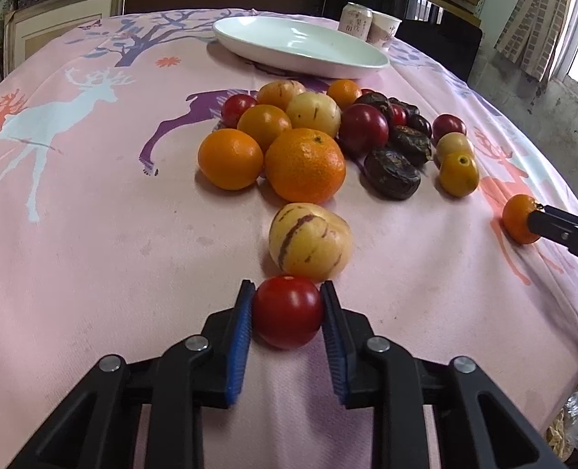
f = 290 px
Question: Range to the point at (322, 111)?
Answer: 0.18 m

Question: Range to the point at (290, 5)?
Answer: 0.97 m

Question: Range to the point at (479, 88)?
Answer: 1.31 m

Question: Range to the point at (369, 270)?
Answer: 0.15 m

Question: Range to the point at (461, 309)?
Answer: 0.14 m

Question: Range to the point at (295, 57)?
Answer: 0.26 m

